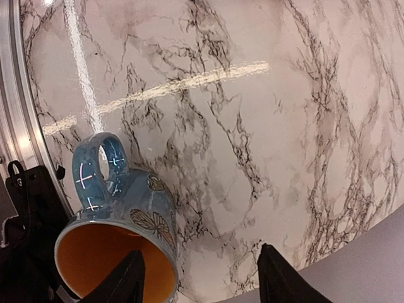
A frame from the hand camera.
[request] Looking at this photo, what's the depth of the aluminium edge rail at pixel <16, 95>?
[reply] From where the picture was taken, the aluminium edge rail at pixel <16, 95> is about 19 centimetres away.
[request] how far away is the point at <129, 187> from the point at <207, 55>
[reply] Taking depth into account, the point at <207, 55> and the point at <129, 187> are 15 centimetres apart.
[request] The white marble-look tabletop at pixel <253, 127>: less than 52 centimetres from camera?
[reply] yes
[request] What distance separates the point at <367, 228> from the camera?
[reply] The camera depth at the point at <367, 228> is 29 centimetres.
